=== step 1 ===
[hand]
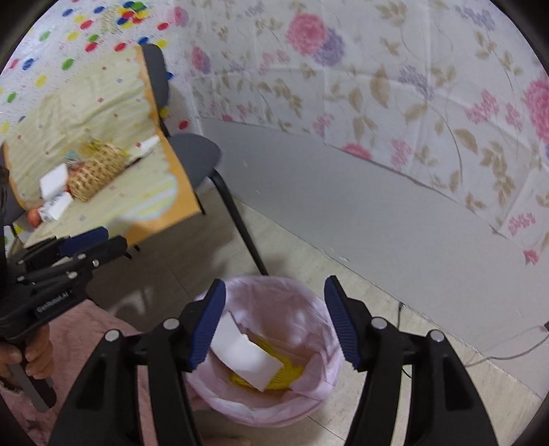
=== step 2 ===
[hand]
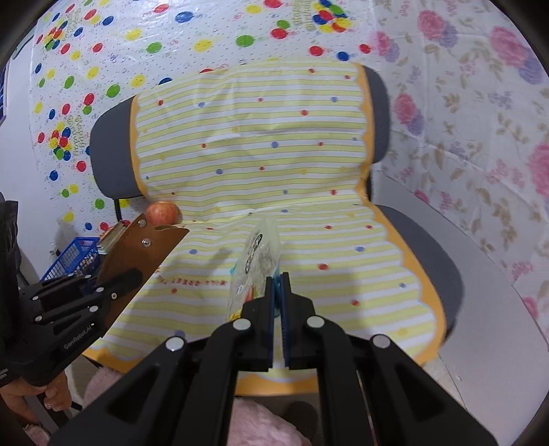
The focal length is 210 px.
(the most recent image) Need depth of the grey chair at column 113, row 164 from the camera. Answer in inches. The picture puts the grey chair at column 113, row 164 at a depth of 16.9 inches.
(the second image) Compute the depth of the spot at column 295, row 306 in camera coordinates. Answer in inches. The distance between the camera and the spot at column 295, row 306 comes out to 3.7 inches.
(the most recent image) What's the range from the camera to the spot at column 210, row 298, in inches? Measured from the camera, the spot at column 210, row 298 is 10.7 inches away.
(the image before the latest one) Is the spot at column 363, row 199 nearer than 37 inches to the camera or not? yes
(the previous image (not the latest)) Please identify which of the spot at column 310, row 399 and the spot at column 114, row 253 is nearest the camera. From the camera's viewpoint, the closer of the spot at column 310, row 399 and the spot at column 114, row 253 is the spot at column 114, row 253.
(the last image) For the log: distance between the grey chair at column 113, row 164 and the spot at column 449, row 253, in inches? In the real scene, the grey chair at column 113, row 164 and the spot at column 449, row 253 are separated by 38.9 inches, point to point.
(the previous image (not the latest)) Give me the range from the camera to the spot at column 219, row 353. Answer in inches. The picture puts the spot at column 219, row 353 at a depth of 14.9 inches.
